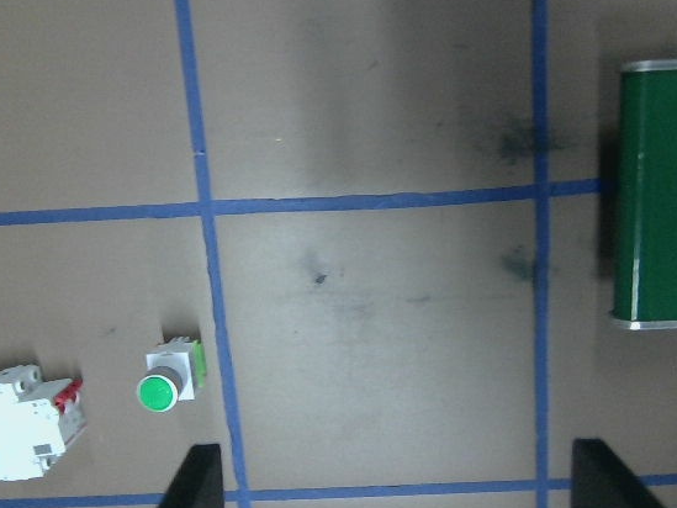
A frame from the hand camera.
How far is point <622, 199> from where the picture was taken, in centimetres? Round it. Close to 34 cm.
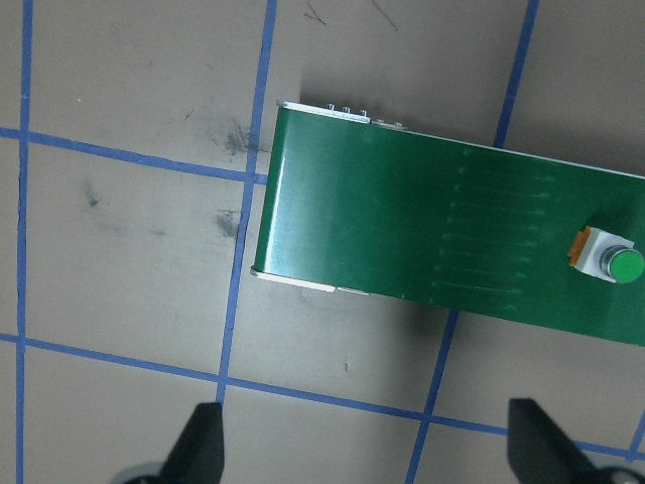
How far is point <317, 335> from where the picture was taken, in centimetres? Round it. Close to 52 cm.
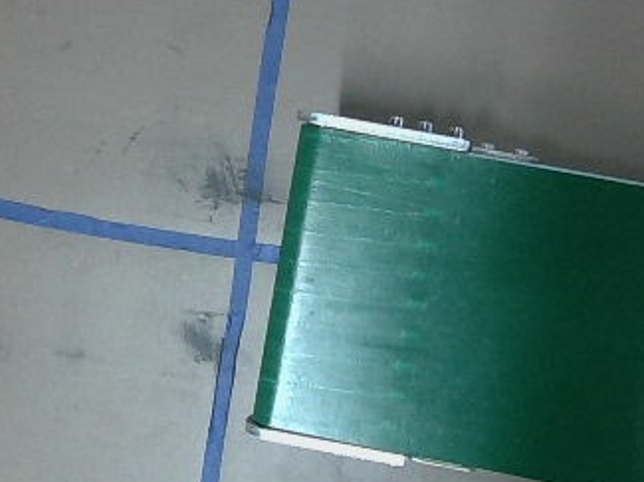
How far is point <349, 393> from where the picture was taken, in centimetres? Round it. Close to 44 cm.
